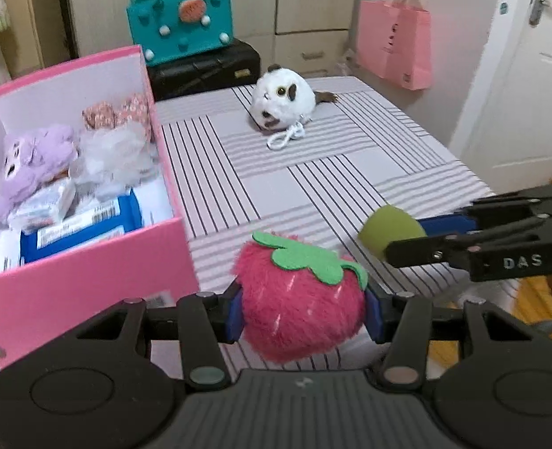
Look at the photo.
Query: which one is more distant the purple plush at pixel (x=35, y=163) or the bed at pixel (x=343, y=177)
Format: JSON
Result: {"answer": "bed"}
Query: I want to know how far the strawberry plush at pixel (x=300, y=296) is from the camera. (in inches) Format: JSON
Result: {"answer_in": 5}
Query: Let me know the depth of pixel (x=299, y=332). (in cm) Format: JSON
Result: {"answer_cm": 12}
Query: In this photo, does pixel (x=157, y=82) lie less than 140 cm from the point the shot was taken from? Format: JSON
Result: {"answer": true}
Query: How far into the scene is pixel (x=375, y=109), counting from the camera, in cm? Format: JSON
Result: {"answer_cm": 45}
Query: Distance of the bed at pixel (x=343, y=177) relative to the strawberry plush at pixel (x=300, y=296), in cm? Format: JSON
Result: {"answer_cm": 24}
